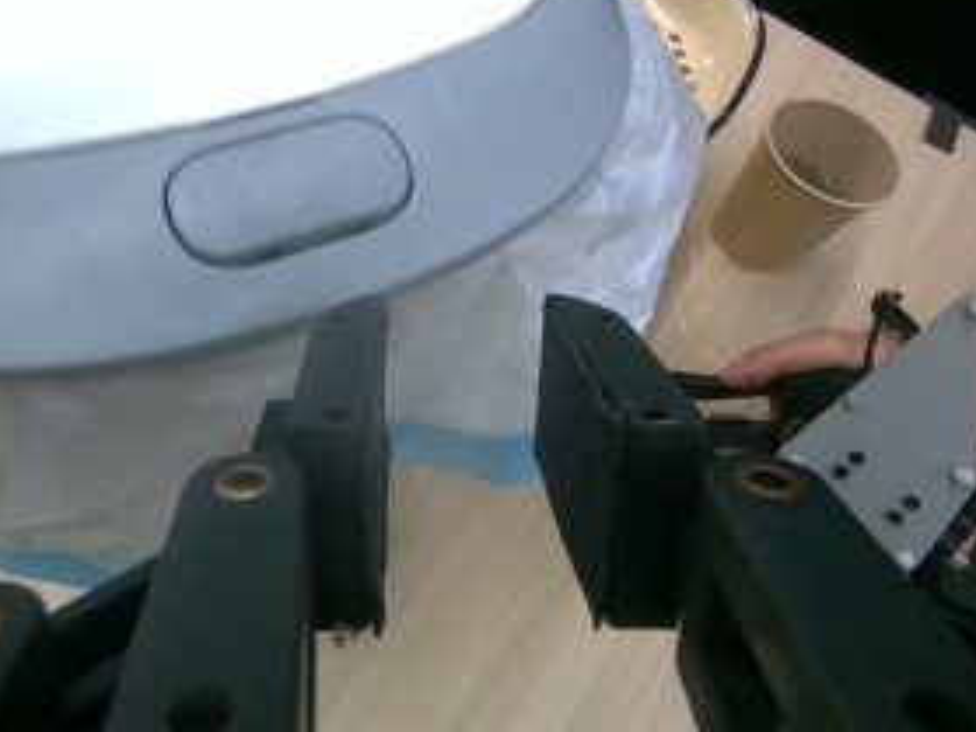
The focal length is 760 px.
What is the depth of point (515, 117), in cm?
14.5
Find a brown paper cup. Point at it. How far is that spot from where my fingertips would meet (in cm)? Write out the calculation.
Where the fingertips would meet: pixel (460, 355), depth: about 11.2 cm
Brown paper cup: pixel (764, 211), depth: about 40.7 cm
Forward = object depth - fingertip depth = 40.7 - 11.2 = 29.5 cm
Right of the fingertips: about 19.2 cm
Down from the fingertips: about -6.0 cm
Distance = sqrt(forward^2 + right^2 + down^2) = sqrt(29.5^2 + 19.2^2 + (-6.0)^2) = 35.7 cm
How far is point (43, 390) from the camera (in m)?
0.124
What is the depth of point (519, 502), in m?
0.363
